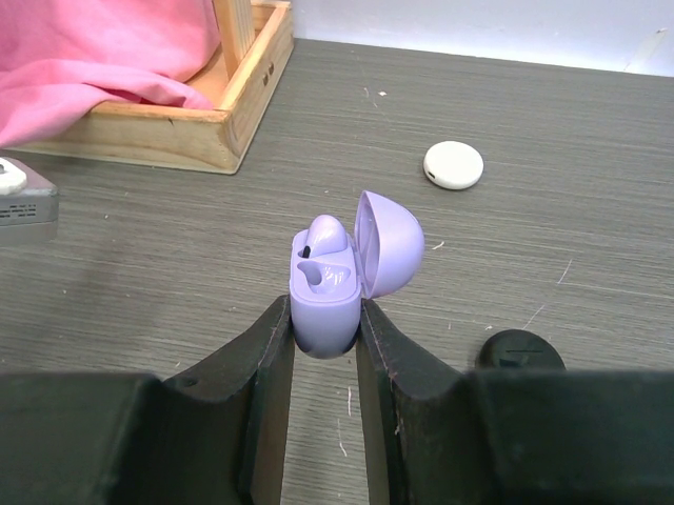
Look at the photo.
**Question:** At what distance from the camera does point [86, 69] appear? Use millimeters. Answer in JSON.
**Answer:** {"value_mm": 338}

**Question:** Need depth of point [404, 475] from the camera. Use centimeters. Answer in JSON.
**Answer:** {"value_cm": 6.3}

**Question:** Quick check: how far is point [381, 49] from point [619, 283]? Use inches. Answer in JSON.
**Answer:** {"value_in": 14.4}

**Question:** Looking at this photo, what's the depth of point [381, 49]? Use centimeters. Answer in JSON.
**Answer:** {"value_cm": 49.5}

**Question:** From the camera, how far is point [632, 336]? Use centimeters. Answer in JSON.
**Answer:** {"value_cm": 26.8}

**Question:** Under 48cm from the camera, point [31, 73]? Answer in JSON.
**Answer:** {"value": true}

